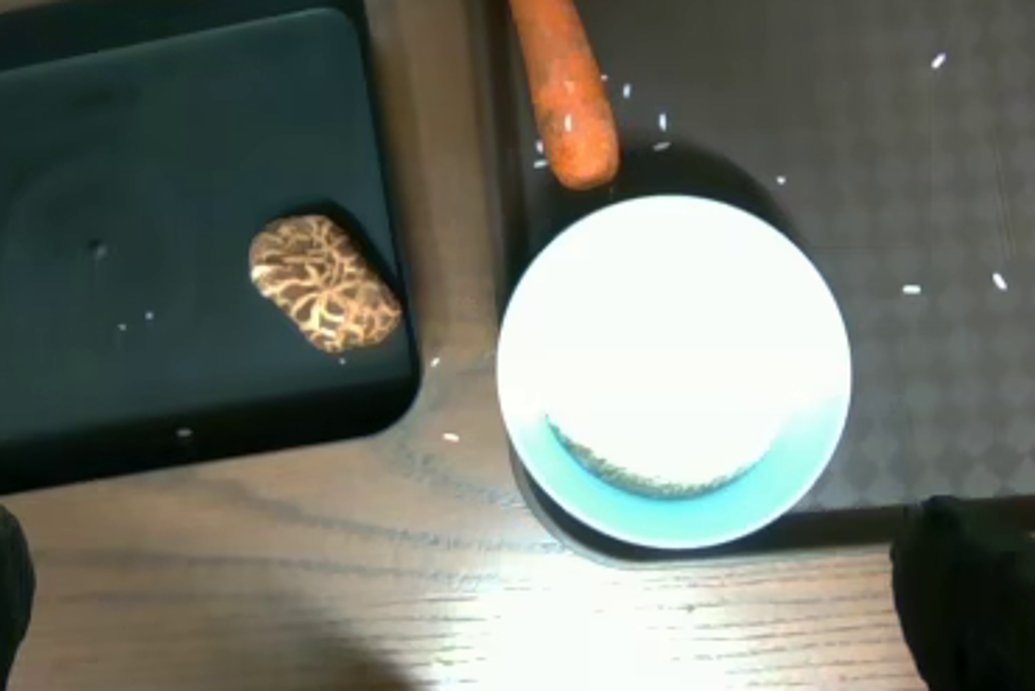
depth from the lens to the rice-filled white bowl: 34 centimetres
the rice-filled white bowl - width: 12 centimetres
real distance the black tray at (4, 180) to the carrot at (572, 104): 24 centimetres
